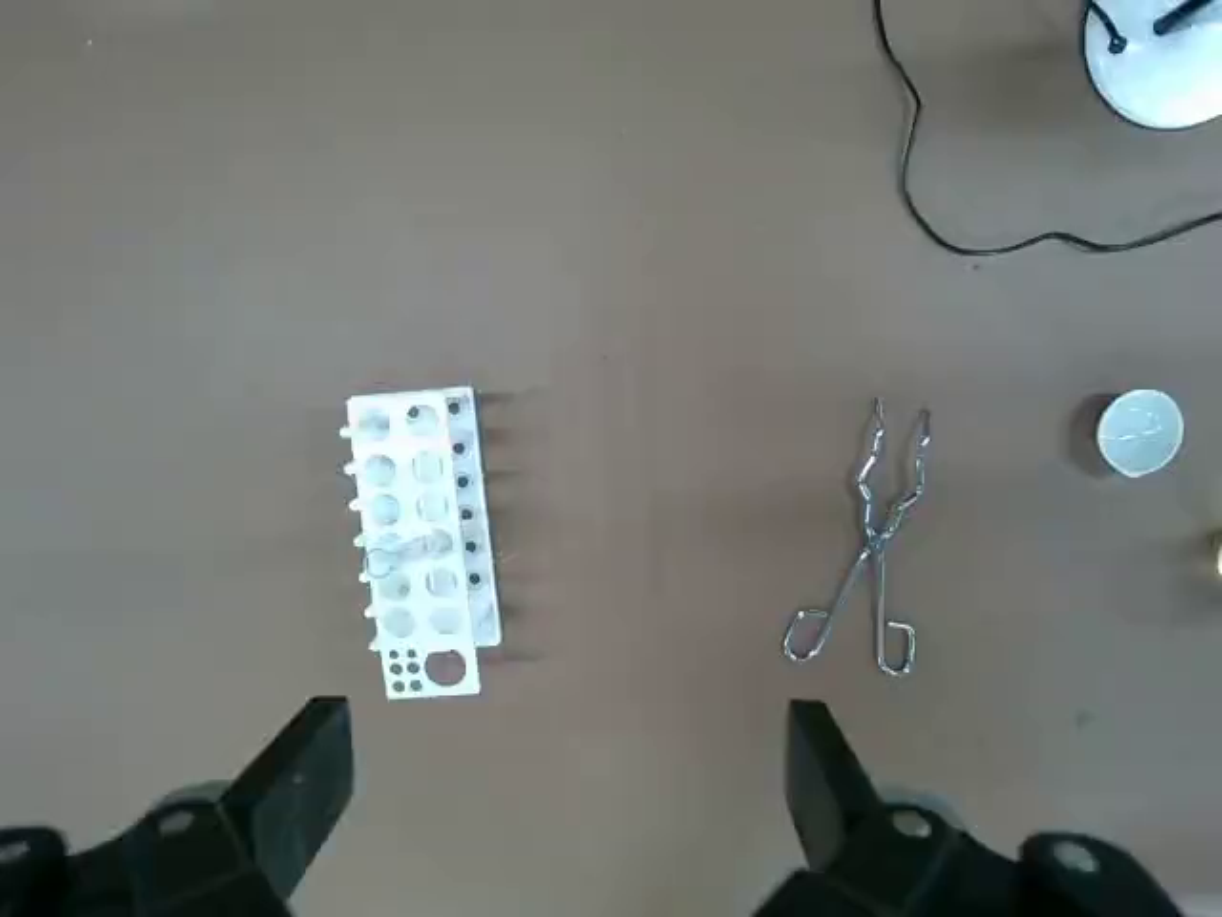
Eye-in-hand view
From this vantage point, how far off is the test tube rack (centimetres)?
52.9
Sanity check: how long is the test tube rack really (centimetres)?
22.4
